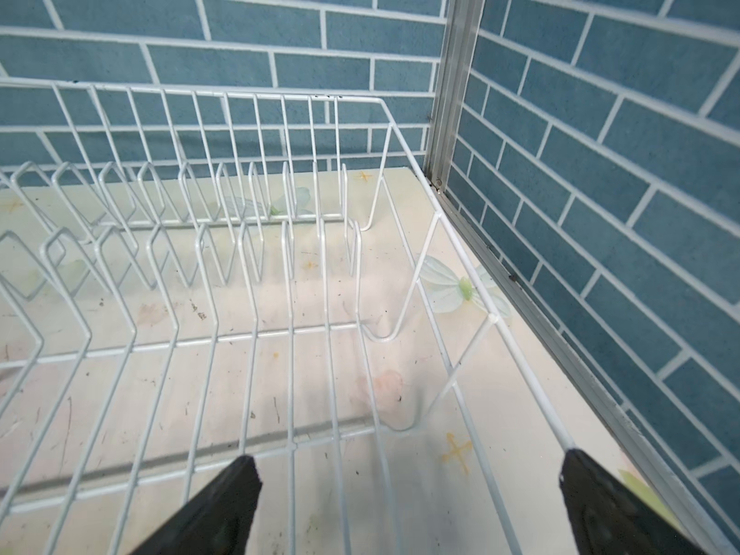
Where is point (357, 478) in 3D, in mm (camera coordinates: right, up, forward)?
(-7, -118, 193)

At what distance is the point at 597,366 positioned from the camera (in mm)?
292

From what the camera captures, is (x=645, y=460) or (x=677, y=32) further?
(x=645, y=460)

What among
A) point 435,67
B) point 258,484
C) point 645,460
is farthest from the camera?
point 435,67

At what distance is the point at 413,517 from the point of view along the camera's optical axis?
0.18m

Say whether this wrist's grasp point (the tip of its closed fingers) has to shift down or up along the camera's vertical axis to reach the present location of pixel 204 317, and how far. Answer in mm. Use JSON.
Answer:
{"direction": "up", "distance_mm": 22}

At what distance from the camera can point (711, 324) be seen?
0.639 feet

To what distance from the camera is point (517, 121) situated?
13.95 inches

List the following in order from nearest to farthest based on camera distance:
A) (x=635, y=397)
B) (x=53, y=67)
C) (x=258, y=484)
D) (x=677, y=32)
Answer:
(x=258, y=484)
(x=677, y=32)
(x=635, y=397)
(x=53, y=67)

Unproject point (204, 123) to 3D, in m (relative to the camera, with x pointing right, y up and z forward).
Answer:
(-0.204, 0.180, 0.428)

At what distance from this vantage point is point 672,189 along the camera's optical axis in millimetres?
209

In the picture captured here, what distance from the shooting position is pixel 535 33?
314mm

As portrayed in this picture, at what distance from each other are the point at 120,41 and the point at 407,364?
42.4 centimetres

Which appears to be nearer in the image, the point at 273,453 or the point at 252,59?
the point at 273,453

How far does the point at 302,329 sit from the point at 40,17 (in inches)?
14.70

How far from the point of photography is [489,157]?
414mm

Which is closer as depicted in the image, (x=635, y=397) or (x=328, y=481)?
(x=328, y=481)

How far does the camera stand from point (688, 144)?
0.646ft

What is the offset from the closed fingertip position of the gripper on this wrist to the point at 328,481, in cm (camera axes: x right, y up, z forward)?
(-3.5, -6.3, 10.0)

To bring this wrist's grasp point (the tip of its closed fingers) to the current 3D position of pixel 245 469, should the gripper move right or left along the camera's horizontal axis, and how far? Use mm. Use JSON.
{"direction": "left", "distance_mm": 45}

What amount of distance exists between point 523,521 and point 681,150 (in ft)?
0.85

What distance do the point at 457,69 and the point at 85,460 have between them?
0.53m

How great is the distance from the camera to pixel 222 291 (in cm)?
29.9

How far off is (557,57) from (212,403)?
1.344 ft

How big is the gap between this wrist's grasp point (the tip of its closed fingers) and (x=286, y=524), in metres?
0.13

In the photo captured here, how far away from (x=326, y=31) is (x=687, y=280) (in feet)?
1.46

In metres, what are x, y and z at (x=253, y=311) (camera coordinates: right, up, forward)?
(-0.096, -0.028, 0.275)
